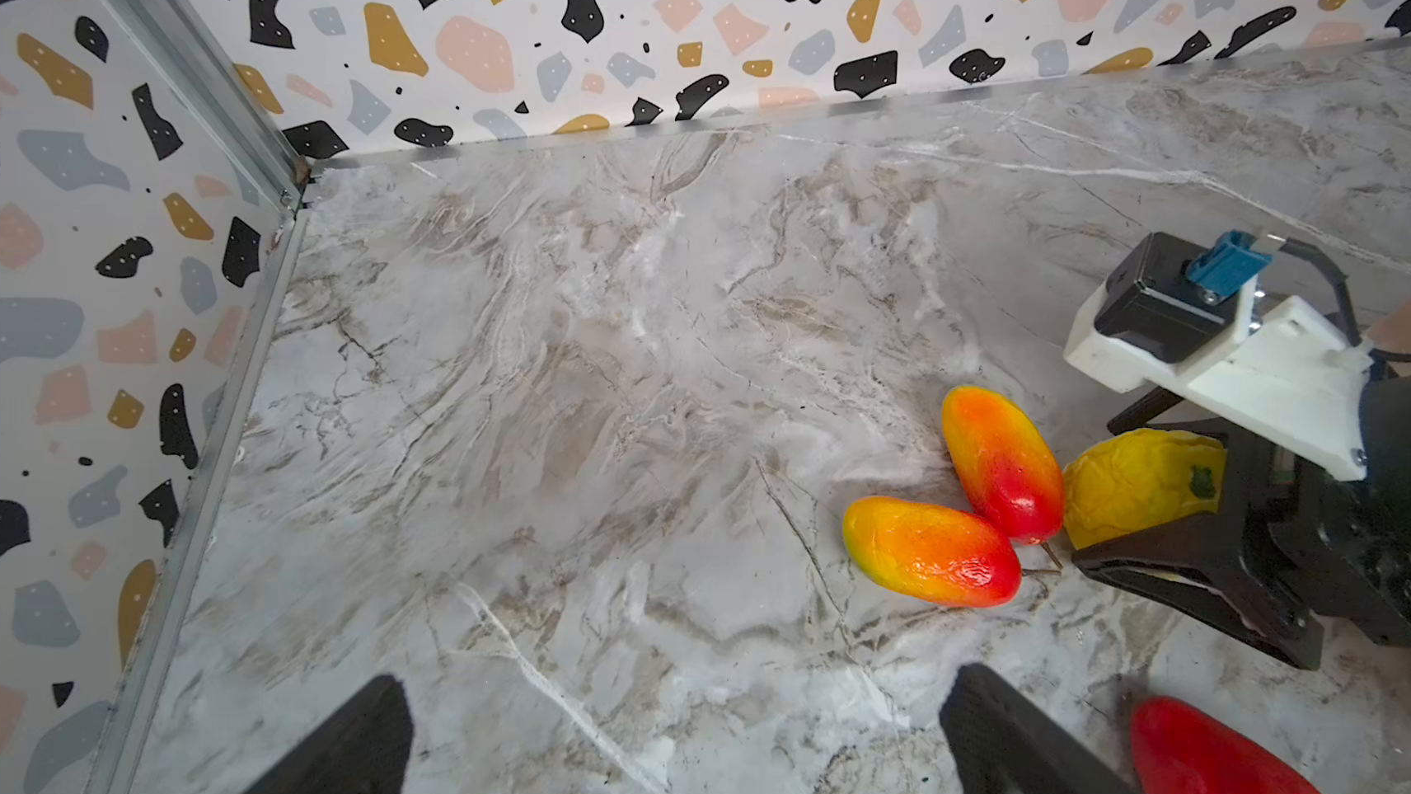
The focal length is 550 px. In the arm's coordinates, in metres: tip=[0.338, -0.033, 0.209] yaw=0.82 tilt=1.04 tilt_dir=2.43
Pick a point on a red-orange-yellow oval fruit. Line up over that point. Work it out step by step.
Red-orange-yellow oval fruit: at (930, 552)
Where the gripper would land: (696, 748)
Offset right in the picture ≈ 0.114 m
Offset up in the picture ≈ 0.070 m
Picture right, in the arm's axes = (cos(yaw), sin(yaw)) = (cos(0.82), sin(0.82)) = (0.682, 0.731)
Picture up, in the arm's axes = (-sin(yaw), cos(yaw)) = (-0.731, 0.682)
Move = offset right * picture right + offset up * picture up = 0.114 * (0.682, 0.731) + 0.070 * (-0.731, 0.682) = (0.027, 0.131) m
Target = tip + move = (0.338, -0.033) + (0.027, 0.131) = (0.365, 0.098) m
Distance to move = sqrt(0.027^2 + 0.131^2) = 0.134 m
Lined up already (within 0.02 m)? 0.134 >= 0.02, so no
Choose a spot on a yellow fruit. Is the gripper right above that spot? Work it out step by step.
Yellow fruit: at (1140, 479)
Where the gripper would land: (696, 748)
Offset right in the picture ≈ 0.208 m
Offset up in the picture ≈ 0.094 m
Picture right, in the arm's axes = (cos(yaw), sin(yaw)) = (cos(0.82), sin(0.82)) = (0.682, 0.731)
Picture up, in the arm's axes = (-sin(yaw), cos(yaw)) = (-0.731, 0.682)
Move = offset right * picture right + offset up * picture up = 0.208 * (0.682, 0.731) + 0.094 * (-0.731, 0.682) = (0.073, 0.216) m
Target = tip + move = (0.338, -0.033) + (0.073, 0.216) = (0.411, 0.183) m
Distance to move = sqrt(0.073^2 + 0.216^2) = 0.228 m
Lined up (within 0.02 m)? 0.228 >= 0.02, so no
